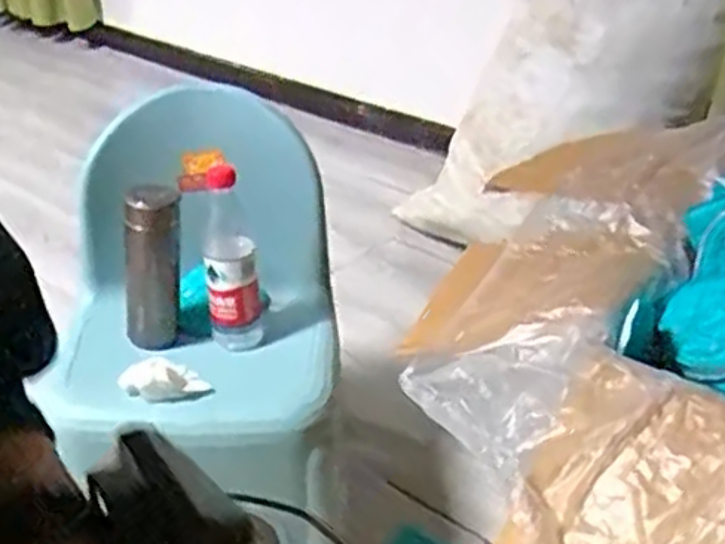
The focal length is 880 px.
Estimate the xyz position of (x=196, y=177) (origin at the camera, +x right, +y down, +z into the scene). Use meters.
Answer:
(-0.196, -0.112, 1.038)

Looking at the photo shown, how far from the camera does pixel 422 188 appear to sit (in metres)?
1.735

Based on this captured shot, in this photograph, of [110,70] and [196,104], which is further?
[110,70]

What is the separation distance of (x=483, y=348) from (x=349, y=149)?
53.25 inches

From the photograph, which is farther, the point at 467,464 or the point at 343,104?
the point at 343,104

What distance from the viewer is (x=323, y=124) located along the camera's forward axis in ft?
6.909

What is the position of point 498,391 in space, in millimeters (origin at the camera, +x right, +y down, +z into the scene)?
(100, 88, 652)

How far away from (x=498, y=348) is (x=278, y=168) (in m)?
0.494

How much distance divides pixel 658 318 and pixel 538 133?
2.300 feet

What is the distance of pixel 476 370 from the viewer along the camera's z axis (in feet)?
2.233

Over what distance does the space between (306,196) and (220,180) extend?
5.60 inches

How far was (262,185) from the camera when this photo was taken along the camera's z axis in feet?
3.636

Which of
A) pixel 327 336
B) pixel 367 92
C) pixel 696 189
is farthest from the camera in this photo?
pixel 367 92

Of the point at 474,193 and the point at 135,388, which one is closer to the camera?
the point at 135,388

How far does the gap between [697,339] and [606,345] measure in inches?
4.86

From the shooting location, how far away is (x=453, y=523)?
3.965 ft

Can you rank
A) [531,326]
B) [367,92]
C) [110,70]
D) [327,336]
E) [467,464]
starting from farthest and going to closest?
1. [110,70]
2. [367,92]
3. [467,464]
4. [327,336]
5. [531,326]

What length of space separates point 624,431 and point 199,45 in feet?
6.731

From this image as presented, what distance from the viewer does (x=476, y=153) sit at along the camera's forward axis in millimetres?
1565

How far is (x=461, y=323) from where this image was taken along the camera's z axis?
0.751 m

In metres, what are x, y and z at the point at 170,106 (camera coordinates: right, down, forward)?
(-0.263, -0.227, 1.199)

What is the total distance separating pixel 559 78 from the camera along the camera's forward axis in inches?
54.28

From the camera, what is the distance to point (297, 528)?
1.009 meters
